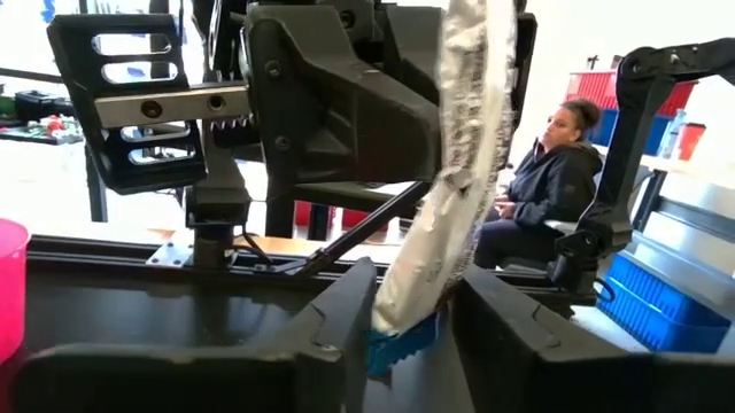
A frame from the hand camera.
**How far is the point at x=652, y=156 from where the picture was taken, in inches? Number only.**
74.0

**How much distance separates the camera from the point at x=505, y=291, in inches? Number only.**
3.1

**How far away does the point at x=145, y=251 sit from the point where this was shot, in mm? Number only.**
562

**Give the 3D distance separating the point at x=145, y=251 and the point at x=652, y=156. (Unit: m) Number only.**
2.240

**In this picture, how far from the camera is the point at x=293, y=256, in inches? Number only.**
24.0

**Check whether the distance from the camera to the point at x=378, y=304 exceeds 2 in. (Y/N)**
Y

